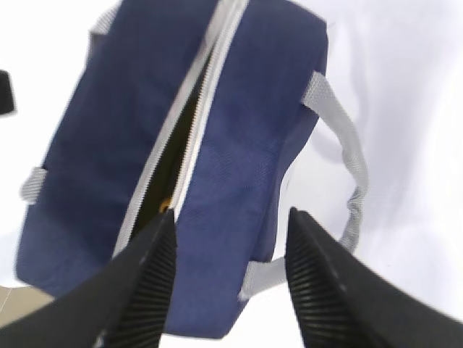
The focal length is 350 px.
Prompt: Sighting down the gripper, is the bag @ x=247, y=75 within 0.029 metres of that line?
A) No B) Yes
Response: A)

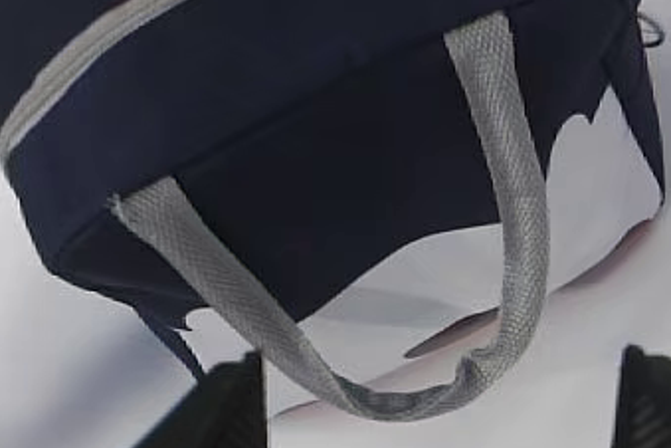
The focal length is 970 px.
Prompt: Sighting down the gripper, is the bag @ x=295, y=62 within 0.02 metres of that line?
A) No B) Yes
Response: A)

